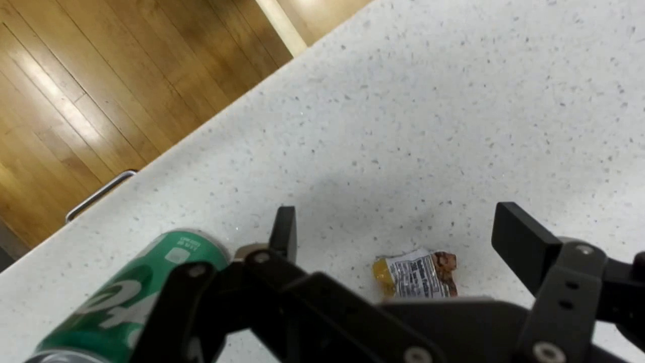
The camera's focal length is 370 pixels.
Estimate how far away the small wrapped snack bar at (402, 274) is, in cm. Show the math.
Actual size ≈ 4.7 cm
Edge pixels: (373, 274), (452, 274)
Size in the image = 452 − 373 = 79 px
Depth = focal length × actual size / size in the image = 370 × 4.7 / 79 = 22.0 cm
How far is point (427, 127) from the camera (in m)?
0.21
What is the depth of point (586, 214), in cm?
21.8
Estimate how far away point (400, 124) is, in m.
0.21
